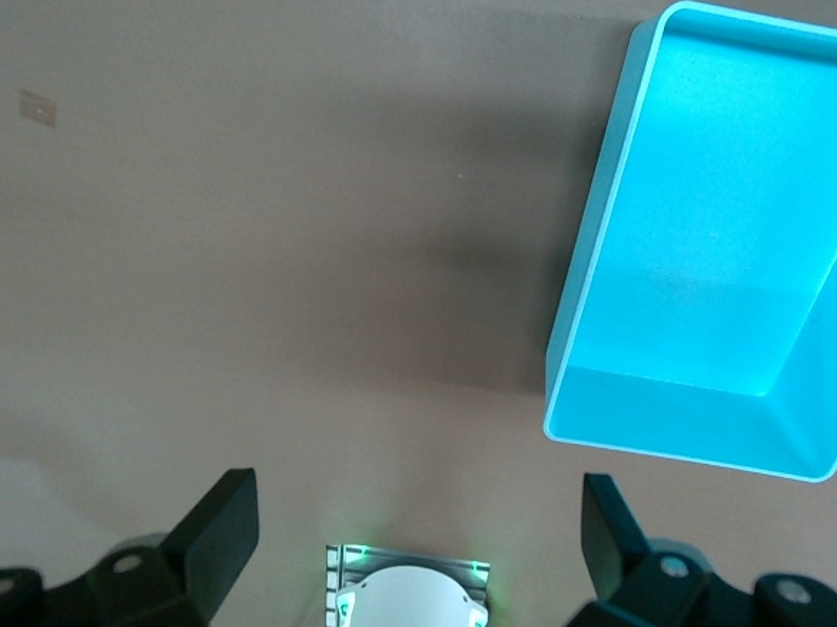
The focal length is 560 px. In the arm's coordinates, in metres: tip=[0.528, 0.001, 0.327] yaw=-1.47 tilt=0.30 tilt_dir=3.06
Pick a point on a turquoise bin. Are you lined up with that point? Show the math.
Turquoise bin: at (736, 322)
Where the gripper would land: (466, 198)
Gap right in the image ≈ 0.244 m
Gap up in the image ≈ -0.113 m
Image right, in the arm's axes = (cos(yaw), sin(yaw)) = (cos(-1.47), sin(-1.47)) = (0.101, -0.995)
Image up, in the arm's axes = (-sin(yaw), cos(yaw)) = (0.995, 0.101)
Move = gap right × image right + gap up × image up = 0.244 × (0.101, -0.995) + (-0.113) × (0.995, 0.101) = (-0.088, -0.254) m
Target = tip + move = (0.528, 0.001) + (-0.088, -0.254) = (0.440, -0.253) m
Distance to move = √((-0.088)² + (-0.254)²) = 0.269 m
Lined up (within 0.02 m)? 0.269 ≥ 0.02, so no
